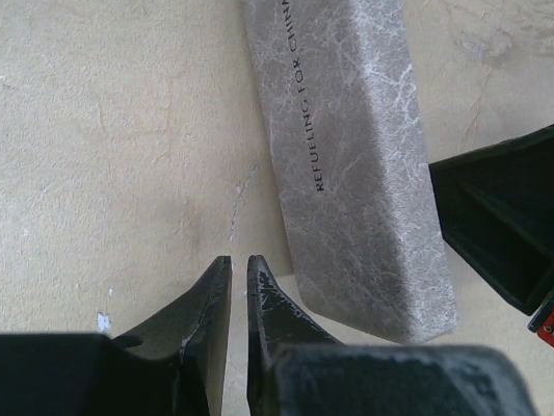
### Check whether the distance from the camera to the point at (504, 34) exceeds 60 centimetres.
no

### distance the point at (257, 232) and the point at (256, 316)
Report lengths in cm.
Looks like 9.6 centimetres.

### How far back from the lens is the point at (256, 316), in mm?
89 millimetres, roughly.

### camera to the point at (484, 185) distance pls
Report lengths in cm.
Close to 16.0 centimetres.

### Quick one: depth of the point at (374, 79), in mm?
The depth is 108 millimetres.

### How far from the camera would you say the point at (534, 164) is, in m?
0.144 metres from the camera.

